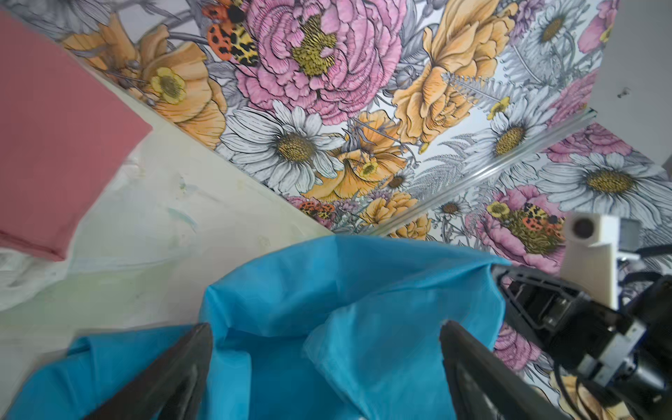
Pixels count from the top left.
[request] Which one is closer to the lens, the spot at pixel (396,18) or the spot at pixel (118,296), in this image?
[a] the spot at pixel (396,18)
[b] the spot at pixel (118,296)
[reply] [b] the spot at pixel (118,296)
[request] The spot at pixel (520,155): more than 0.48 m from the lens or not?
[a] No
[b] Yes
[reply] [b] Yes
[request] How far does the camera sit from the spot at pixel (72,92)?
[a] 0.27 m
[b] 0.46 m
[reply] [a] 0.27 m
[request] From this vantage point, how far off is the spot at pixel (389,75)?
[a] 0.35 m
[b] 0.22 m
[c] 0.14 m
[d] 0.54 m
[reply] [d] 0.54 m
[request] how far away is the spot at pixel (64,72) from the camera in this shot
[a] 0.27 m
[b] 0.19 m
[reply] [a] 0.27 m
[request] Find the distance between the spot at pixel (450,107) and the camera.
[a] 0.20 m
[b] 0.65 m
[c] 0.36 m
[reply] [b] 0.65 m
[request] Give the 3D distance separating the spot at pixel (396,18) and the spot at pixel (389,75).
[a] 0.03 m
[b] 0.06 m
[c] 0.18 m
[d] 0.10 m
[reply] [d] 0.10 m
